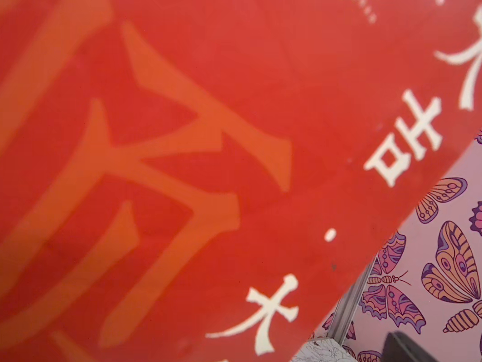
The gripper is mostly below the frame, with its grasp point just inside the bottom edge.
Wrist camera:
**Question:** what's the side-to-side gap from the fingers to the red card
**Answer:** left by 0.8 centimeters

